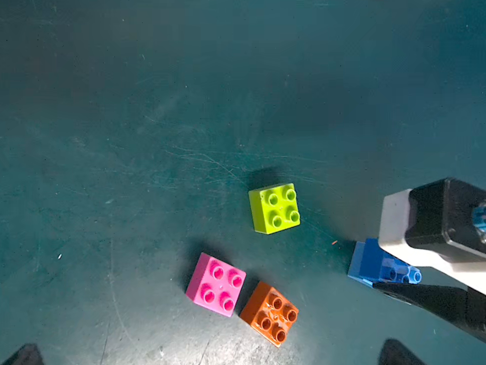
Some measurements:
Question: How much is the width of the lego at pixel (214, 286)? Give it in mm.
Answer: ~35 mm

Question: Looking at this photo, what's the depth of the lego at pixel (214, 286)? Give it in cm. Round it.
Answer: ~23 cm

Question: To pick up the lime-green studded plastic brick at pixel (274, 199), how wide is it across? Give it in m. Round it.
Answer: ~0.04 m

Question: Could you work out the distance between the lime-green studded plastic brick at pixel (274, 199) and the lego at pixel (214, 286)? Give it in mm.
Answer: ~74 mm

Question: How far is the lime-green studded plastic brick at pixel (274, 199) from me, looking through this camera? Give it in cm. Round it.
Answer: ~26 cm

